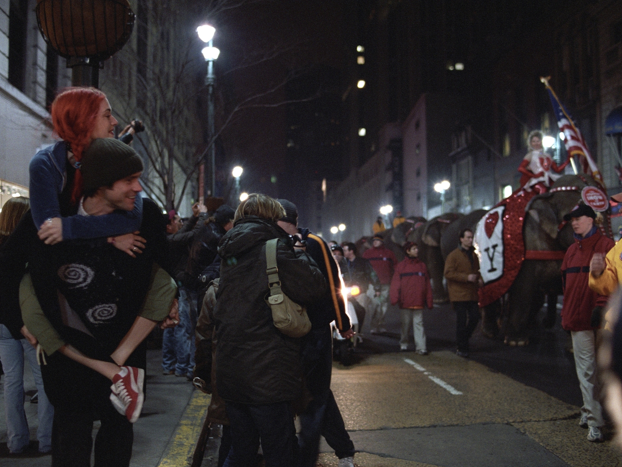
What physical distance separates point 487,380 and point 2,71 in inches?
520

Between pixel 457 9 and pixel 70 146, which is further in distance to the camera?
pixel 457 9

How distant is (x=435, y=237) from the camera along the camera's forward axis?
18092 mm

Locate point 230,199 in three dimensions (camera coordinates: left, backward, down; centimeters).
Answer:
(509, -3648, -214)

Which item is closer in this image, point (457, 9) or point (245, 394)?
point (245, 394)

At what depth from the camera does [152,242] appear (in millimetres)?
2498

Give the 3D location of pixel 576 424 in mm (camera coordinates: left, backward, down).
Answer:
(-2473, -5413, 1779)

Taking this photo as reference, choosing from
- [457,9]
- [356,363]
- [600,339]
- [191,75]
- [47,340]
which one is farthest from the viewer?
[457,9]

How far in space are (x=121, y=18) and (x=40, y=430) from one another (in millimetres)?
3104

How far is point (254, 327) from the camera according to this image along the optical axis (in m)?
3.02

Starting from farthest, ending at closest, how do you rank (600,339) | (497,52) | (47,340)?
(497,52)
(600,339)
(47,340)

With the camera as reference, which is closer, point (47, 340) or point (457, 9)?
point (47, 340)

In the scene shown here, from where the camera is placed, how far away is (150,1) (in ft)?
38.3

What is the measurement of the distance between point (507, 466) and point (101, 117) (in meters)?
3.78

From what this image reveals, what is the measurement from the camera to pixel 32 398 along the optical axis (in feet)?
19.4

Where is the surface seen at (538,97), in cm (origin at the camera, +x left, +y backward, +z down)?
(-1119, -2847, -668)

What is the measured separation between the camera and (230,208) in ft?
19.5

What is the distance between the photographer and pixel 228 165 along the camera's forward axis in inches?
1628

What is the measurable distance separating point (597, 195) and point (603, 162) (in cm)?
1749

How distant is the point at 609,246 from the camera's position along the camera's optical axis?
549cm

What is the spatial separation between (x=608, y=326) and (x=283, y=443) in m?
1.98

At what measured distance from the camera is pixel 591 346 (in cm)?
519

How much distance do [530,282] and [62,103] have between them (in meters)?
9.03
